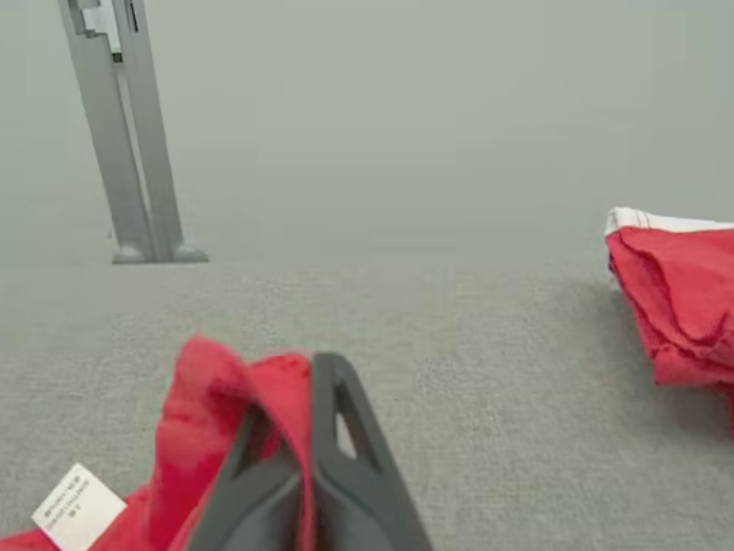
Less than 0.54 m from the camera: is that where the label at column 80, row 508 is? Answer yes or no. Yes
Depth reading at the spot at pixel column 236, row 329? Approximately 0.355 m.
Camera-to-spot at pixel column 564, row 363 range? Its depth is about 0.334 m.
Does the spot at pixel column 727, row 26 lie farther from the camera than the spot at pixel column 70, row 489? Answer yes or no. Yes
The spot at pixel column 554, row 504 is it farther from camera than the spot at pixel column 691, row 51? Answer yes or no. No
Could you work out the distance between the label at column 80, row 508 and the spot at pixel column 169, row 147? Estimated: 0.520 m.
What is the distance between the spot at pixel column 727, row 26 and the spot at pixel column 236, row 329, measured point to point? Roughly 0.562 m in a straight line.
